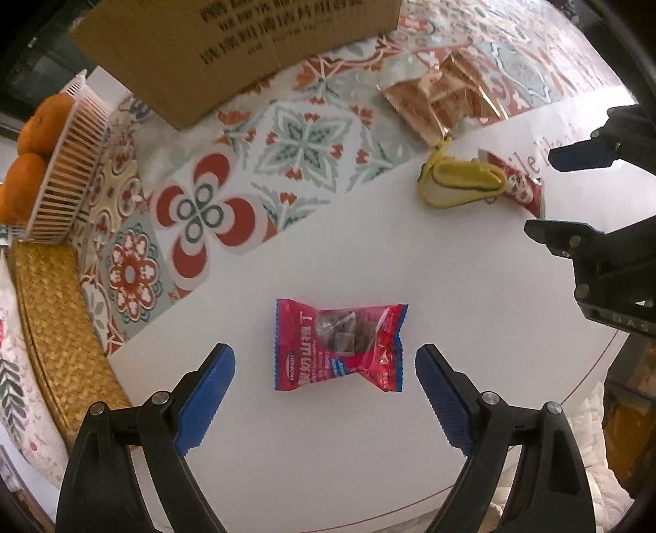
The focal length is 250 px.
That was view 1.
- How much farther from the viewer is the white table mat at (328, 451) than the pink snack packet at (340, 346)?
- About 1.0 inches
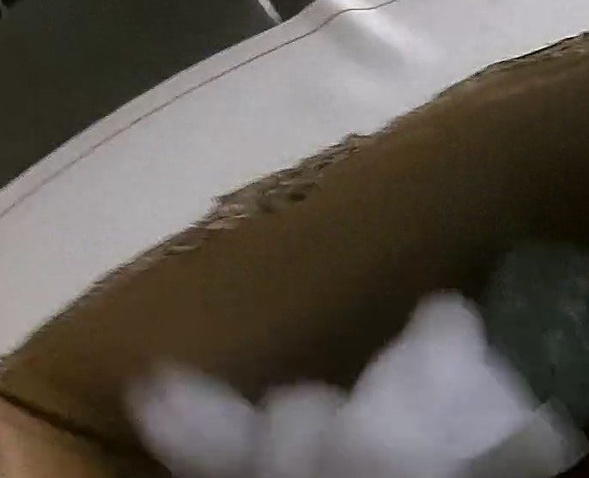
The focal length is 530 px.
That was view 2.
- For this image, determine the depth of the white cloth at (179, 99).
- About 16.1 inches
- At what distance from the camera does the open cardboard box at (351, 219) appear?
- About 5.4 inches
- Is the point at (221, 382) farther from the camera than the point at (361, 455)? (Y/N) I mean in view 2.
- Y
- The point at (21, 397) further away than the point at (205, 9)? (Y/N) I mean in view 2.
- N
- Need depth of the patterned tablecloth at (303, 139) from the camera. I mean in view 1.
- About 6.4 inches
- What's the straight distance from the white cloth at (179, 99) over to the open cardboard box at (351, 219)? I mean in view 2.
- About 12.2 inches
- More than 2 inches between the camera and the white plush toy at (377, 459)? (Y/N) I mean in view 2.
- Y
